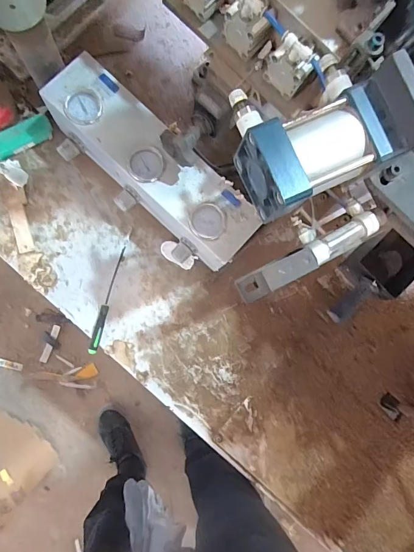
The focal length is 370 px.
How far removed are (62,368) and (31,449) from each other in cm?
26.3

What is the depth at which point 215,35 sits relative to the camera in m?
0.464

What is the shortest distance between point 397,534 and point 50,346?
42.10 inches

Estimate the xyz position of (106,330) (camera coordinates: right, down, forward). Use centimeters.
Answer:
(-17.9, 9.8, 66.0)

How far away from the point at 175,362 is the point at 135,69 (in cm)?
55.7

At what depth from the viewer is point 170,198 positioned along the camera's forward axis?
22.61 inches

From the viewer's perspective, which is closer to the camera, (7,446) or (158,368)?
(158,368)

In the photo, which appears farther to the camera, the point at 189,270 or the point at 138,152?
the point at 189,270

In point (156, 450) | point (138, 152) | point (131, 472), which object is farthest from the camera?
point (156, 450)

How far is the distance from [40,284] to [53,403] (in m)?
0.721

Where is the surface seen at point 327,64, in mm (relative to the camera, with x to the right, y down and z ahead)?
(112, -197, 345)

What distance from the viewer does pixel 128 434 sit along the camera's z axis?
46.53 inches

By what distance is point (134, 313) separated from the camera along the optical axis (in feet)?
2.215

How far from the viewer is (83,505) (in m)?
1.228

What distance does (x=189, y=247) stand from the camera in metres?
0.623

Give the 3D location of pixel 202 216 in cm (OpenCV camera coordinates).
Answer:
(-0.7, -9.3, 57.6)

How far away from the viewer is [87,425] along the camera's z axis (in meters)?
1.232

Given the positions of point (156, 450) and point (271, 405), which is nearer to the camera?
point (271, 405)

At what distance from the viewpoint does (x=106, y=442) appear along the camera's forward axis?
118.8 cm

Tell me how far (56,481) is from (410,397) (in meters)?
1.107

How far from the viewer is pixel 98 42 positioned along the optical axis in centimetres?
72.0

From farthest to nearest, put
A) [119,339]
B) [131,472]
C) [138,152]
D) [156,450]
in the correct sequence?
1. [156,450]
2. [131,472]
3. [119,339]
4. [138,152]

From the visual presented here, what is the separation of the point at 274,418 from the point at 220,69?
58.0 cm
